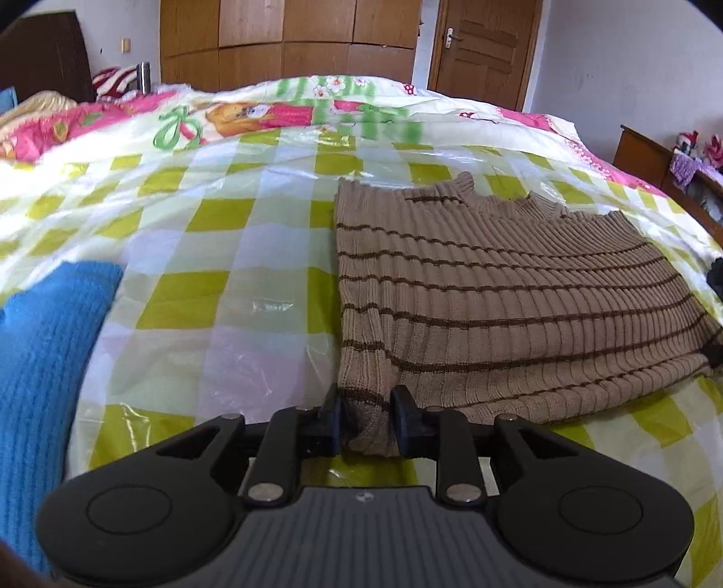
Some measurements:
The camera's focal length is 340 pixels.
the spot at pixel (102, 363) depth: 0.15 meters
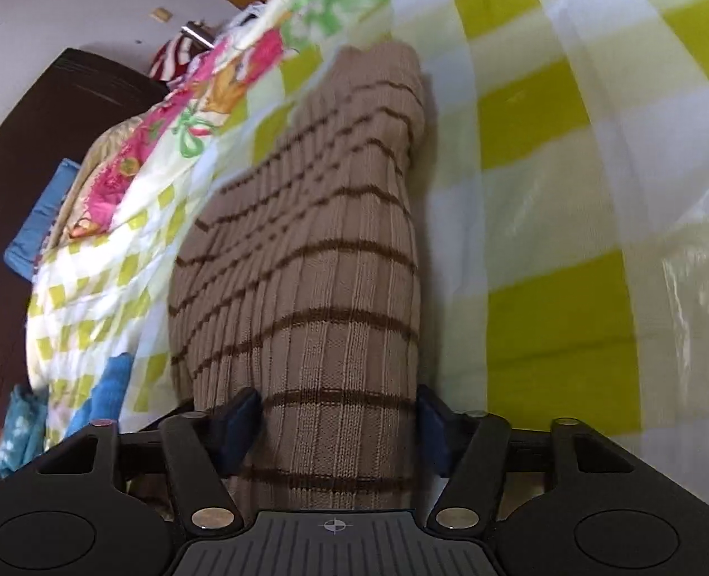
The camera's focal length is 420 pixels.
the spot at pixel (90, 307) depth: 0.66 meters
